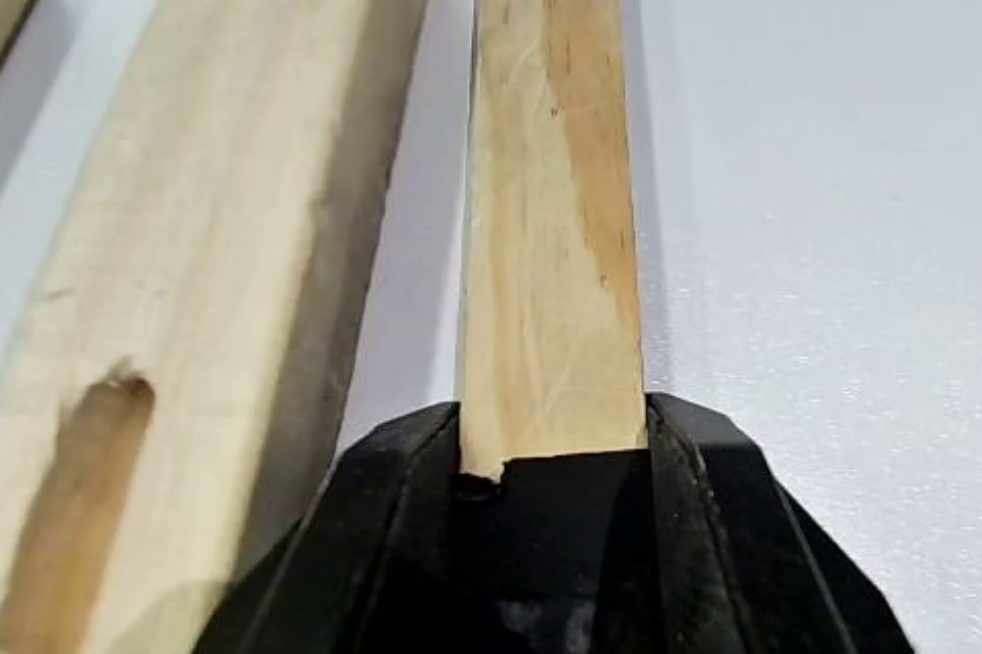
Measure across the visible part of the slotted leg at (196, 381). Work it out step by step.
Actual span ≈ 4.8 cm
Endpoints: (25, 312), (333, 436)
Span in pixels = √((333 − 25)² + (436 − 312)²) = 332 px
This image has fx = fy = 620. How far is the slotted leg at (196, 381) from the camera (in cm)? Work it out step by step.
Depth = focal length × actual span ÷ span in pixels = 620 × 4.8 ÷ 332 = 9.0 cm
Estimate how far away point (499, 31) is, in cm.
12.6
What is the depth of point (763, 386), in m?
0.105
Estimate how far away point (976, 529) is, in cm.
9.1
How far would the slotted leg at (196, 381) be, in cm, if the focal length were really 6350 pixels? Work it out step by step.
Depth = focal length × actual span ÷ span in pixels = 6350 × 4.8 ÷ 332 = 91.8 cm
